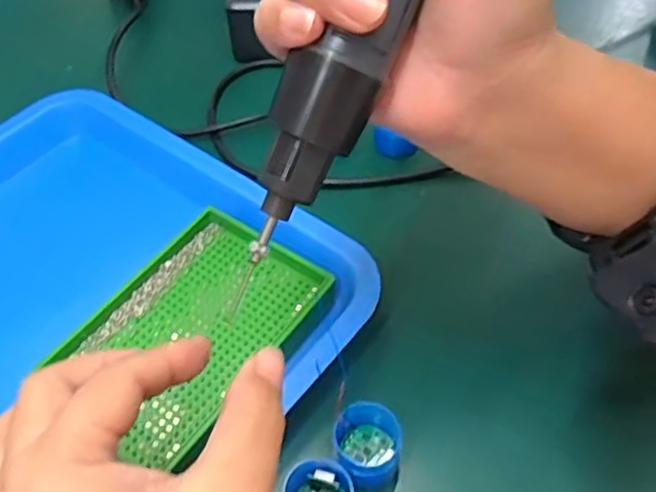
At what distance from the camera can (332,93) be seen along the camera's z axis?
20.4 centimetres

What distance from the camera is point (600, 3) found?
51.9cm

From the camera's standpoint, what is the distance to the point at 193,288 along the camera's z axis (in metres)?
0.358

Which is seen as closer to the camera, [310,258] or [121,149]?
[310,258]

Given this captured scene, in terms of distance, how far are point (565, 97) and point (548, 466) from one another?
0.686 ft

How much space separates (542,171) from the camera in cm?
25.1

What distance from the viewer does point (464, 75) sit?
215 mm

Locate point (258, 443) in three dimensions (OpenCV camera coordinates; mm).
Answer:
(-20, 57, 192)

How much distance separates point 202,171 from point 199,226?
0.135ft

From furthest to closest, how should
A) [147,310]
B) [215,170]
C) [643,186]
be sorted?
[215,170] → [147,310] → [643,186]

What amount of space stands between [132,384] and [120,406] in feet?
0.033

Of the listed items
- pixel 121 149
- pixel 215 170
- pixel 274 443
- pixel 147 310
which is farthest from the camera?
pixel 121 149

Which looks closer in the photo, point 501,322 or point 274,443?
point 274,443

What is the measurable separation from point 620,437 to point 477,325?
3.39 inches

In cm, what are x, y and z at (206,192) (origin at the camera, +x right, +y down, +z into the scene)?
(-7.6, -3.3, 40.6)

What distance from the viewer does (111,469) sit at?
180mm

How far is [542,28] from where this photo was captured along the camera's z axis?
0.681ft

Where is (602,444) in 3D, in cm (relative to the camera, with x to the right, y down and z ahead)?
(13.7, 9.9, 34.9)

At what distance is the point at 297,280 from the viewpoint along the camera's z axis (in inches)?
14.11

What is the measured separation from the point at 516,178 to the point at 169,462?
19.1cm

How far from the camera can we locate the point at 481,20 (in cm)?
20.2

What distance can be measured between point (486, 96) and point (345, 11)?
59mm

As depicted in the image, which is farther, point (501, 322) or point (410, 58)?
point (501, 322)
